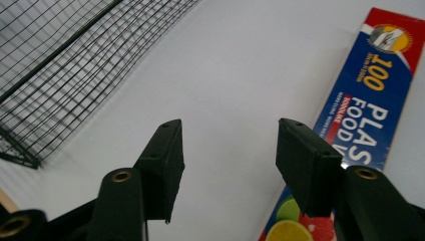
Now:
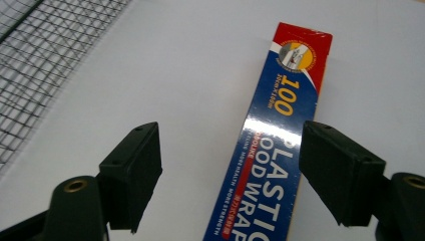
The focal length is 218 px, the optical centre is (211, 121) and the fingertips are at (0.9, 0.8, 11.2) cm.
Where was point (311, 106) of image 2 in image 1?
[404, 85]
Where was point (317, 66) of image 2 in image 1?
[413, 50]
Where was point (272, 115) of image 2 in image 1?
[361, 89]
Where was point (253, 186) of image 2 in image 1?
[339, 147]
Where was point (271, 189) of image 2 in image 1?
[357, 153]
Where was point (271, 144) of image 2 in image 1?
[358, 113]
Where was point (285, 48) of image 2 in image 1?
[377, 31]
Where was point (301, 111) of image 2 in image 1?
[393, 88]
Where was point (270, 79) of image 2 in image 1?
[359, 57]
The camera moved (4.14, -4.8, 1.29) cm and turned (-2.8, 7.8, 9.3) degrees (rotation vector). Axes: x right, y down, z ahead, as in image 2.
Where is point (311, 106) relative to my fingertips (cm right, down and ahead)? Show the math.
In image 1: (404, 85)
Lens distortion: small
Corrected for the turn = (404, 85) rotated by (2.8, -7.8, -9.3) degrees = (350, 52)
Shift in y = 52 - 106 = -54 px
Pixels from centre = 52 - 121 = -69 px
Depth = (focal length × move down - pixels from centre × move ahead) / shift = (218 × (-4.8) - (-69) × 1.29) / (-54) = (-1046.4 - (-89.01)) / (-54) = -957.39 / (-54) = 17.7 cm
Right of the camera = (x - centre x) × depth / focal length = (311 - 211) × 17.7 / 218 = 8.1 cm
Down from the camera = (y - centre y) × depth / focal length = (106 - 121) × 17.7 / 218 = -1.2 cm
From the fingertips = (right, down, depth) - fingertips = (8.1, -1.2, 17.7) - (0.9, 0.8, 11.2) = (7.2, -2.0, 6.5) cm
If I closed now, would that point be between the fingertips? no
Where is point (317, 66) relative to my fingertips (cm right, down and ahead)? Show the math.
In image 1: (413, 50)
Lens distortion: small
Corrected for the turn = (413, 50) rotated by (2.8, -7.8, -9.3) degrees = (354, 19)
Shift in y = 19 - 66 = -47 px
Pixels from centre = 19 - 121 = -102 px
Depth = (focal length × move down - pixels from centre × move ahead) / shift = (218 × (-4.8) - (-102) × 1.29) / (-47) = (-1046.4 - (-131.58)) / (-47) = -914.82 / (-47) = 19.5 cm
Right of the camera = (x - centre x) × depth / focal length = (317 - 211) × 19.5 / 218 = 9.5 cm
Down from the camera = (y - centre y) × depth / focal length = (66 - 121) × 19.5 / 218 = -4.9 cm
From the fingertips = (right, down, depth) - fingertips = (9.5, -4.9, 19.5) - (0.9, 0.8, 11.2) = (8.6, -5.7, 8.3) cm
If I closed now, would that point be between the fingertips? no
